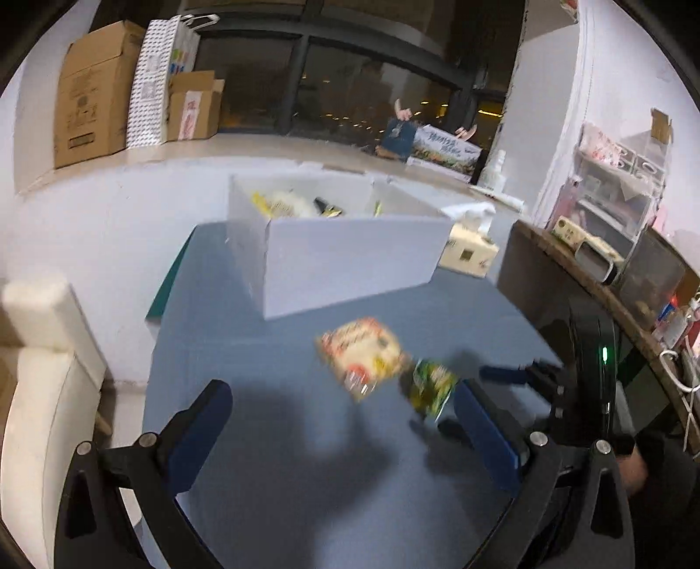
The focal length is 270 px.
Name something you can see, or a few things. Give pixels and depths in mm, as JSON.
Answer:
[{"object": "white box", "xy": [350, 258], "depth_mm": 302}]

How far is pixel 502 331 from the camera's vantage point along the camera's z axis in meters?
0.381

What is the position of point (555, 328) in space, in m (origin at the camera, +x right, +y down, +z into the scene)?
(1.068, 0.128, 1.054)

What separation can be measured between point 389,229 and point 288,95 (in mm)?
819

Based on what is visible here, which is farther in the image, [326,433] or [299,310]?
[299,310]

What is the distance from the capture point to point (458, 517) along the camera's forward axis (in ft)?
0.514

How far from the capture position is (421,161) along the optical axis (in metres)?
0.798

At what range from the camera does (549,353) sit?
363 mm

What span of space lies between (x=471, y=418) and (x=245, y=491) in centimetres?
16.4

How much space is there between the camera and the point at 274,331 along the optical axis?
28.4 cm

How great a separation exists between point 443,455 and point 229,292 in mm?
301

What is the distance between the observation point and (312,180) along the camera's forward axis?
0.425 metres

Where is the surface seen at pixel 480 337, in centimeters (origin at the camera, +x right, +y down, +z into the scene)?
(19.5, 5.0, 35.3)

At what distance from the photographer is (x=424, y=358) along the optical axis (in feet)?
0.983

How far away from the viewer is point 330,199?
1.524 ft

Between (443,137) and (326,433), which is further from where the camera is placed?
(443,137)

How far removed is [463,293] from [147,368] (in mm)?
861

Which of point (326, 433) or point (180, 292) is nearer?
point (326, 433)
